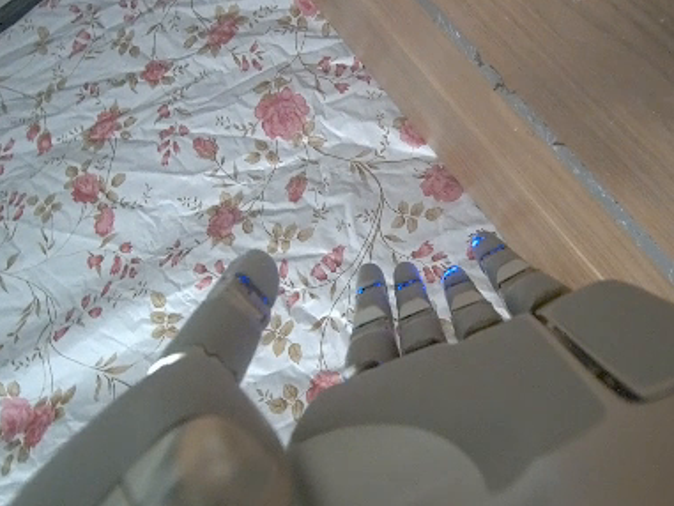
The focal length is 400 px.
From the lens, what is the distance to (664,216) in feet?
0.638

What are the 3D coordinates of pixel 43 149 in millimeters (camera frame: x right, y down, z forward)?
(-470, -159, 756)

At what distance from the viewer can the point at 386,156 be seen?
57.8 centimetres

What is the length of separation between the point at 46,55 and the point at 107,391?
1.898 ft

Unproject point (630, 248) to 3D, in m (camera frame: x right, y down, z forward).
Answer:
(0.205, -0.003, 0.243)

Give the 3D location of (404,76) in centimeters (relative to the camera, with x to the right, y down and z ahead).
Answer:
(8.3, -19.4, 46.4)

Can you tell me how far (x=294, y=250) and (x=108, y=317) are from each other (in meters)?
0.280

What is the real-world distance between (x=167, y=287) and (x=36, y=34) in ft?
1.855

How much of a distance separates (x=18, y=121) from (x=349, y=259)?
25.46 inches

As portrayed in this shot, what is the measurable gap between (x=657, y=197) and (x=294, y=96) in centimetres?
54.2

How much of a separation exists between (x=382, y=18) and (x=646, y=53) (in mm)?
317

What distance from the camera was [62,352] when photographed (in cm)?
64.3

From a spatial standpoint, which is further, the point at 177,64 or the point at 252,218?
the point at 177,64

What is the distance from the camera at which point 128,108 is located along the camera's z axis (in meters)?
0.724

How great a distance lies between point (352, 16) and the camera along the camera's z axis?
20.08 inches

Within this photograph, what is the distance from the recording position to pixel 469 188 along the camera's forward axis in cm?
49.8

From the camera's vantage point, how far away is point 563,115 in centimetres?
22.6

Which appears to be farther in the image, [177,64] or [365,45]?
[177,64]

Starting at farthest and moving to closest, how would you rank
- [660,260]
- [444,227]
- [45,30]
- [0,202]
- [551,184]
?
[45,30] → [0,202] → [444,227] → [551,184] → [660,260]

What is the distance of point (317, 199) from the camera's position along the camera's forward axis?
584mm

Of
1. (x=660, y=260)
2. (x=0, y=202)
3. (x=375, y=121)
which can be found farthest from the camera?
(x=0, y=202)

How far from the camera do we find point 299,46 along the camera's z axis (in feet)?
2.168

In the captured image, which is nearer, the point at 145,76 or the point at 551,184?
the point at 551,184
